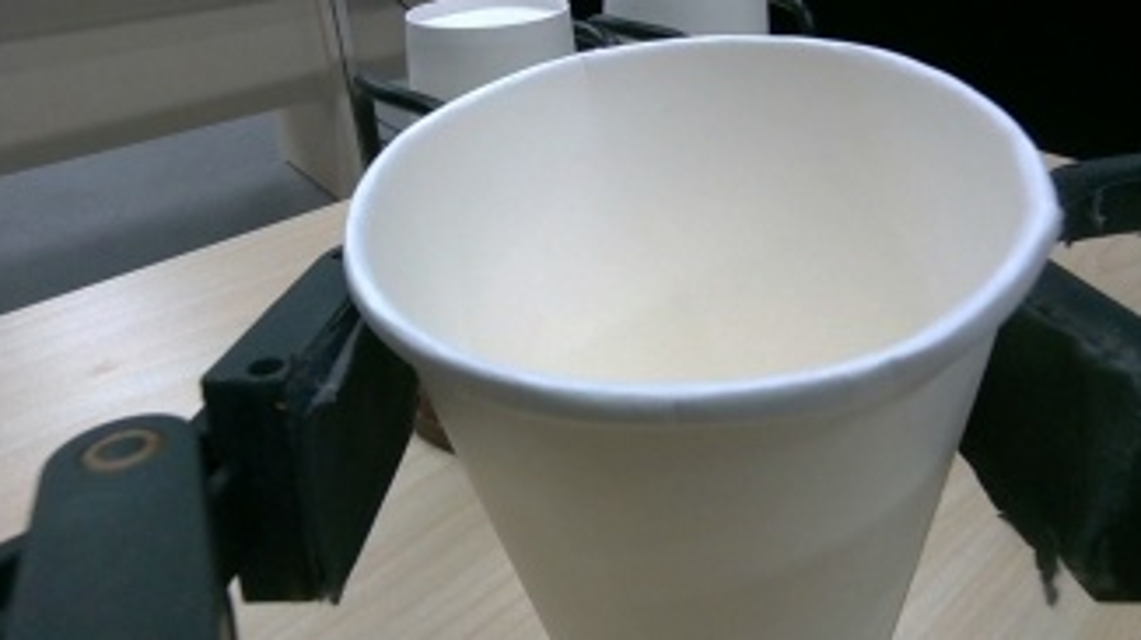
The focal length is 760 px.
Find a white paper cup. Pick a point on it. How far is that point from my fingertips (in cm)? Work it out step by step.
Where the fingertips would meet: pixel (677, 274), depth ≈ 11.4 cm
White paper cup: pixel (481, 36), depth ≈ 22.7 cm
Forward = object depth - fingertip depth = 22.7 - 11.4 = 11.3 cm
Right of the fingertips ≈ -4.9 cm
Down from the fingertips ≈ -6.4 cm
Distance = √(forward² + right² + down²) = √(11.3² + (-4.9)² + (-6.4)²) = 13.9 cm
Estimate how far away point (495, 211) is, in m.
0.100
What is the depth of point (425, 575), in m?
0.225
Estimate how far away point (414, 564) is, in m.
0.229
